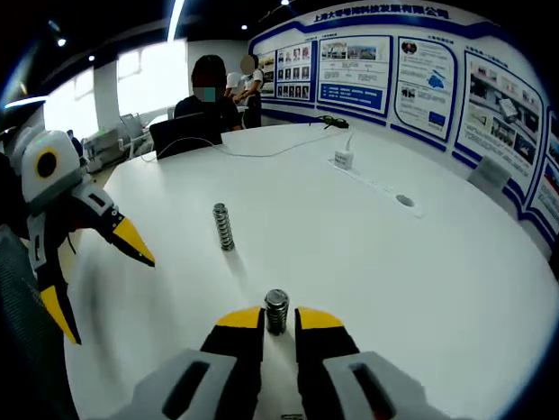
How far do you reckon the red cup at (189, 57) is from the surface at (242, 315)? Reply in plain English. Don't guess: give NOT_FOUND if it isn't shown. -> NOT_FOUND
